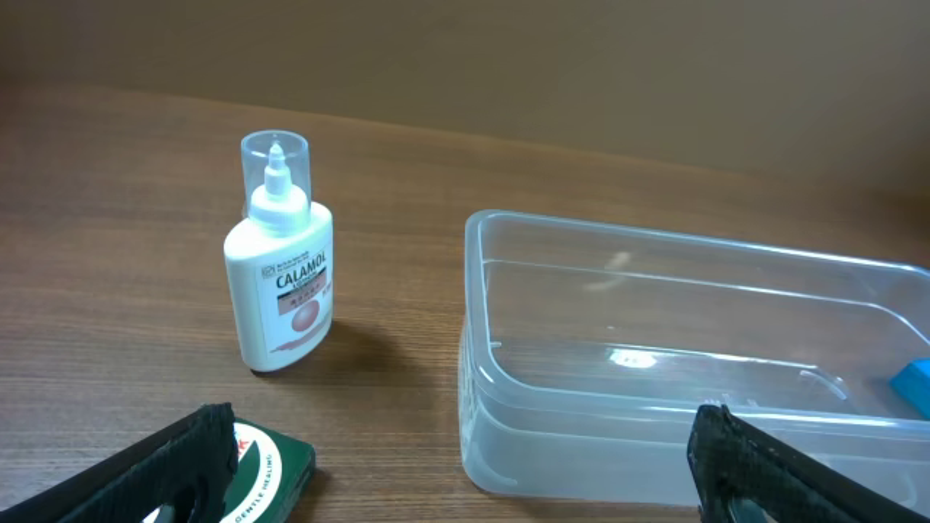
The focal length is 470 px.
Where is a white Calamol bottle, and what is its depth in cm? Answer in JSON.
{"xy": [279, 241], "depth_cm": 23.0}
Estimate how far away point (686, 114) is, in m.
0.594
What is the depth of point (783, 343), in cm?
32.1
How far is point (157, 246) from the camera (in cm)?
35.0
